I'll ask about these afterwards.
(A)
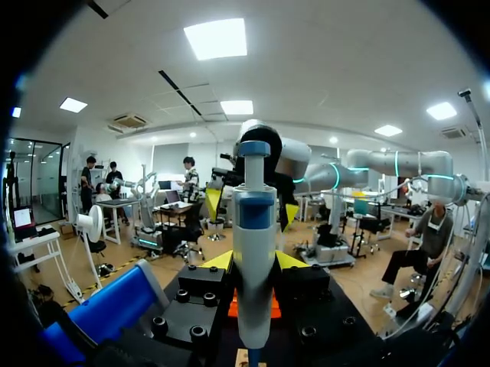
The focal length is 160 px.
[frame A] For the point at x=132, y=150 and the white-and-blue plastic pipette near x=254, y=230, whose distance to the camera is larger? point at x=132, y=150
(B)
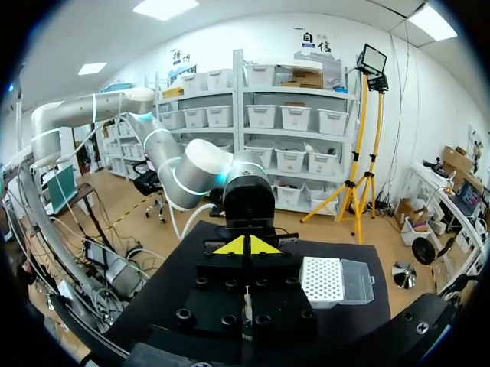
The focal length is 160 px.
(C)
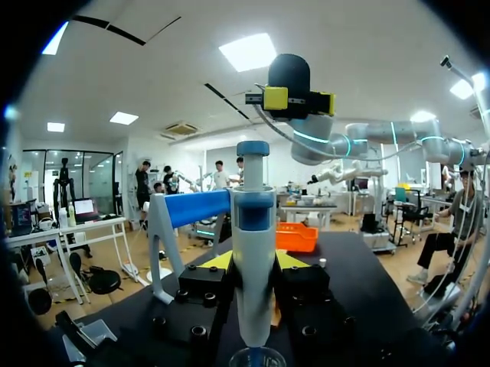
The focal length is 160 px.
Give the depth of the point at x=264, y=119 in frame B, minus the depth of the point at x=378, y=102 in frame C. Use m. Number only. -0.65
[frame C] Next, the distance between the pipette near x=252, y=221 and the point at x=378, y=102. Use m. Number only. 3.69
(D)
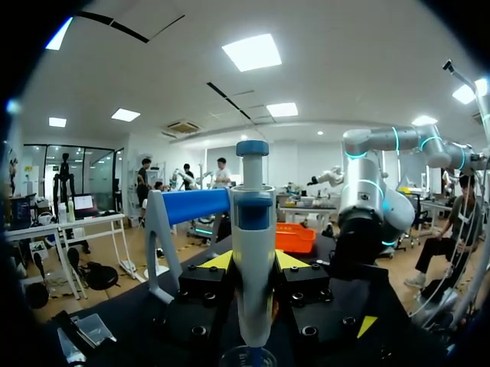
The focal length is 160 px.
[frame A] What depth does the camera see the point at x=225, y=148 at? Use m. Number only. 5.24
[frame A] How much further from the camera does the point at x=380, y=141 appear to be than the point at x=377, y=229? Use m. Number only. 1.25
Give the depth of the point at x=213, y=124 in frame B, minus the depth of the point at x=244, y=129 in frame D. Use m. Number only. -2.53
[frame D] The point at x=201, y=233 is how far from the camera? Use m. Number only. 2.83
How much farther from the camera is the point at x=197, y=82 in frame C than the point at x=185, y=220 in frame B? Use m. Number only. 0.28
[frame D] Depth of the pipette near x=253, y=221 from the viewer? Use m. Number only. 0.08
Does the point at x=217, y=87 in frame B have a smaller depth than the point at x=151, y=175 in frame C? yes
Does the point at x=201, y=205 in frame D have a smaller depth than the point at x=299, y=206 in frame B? yes
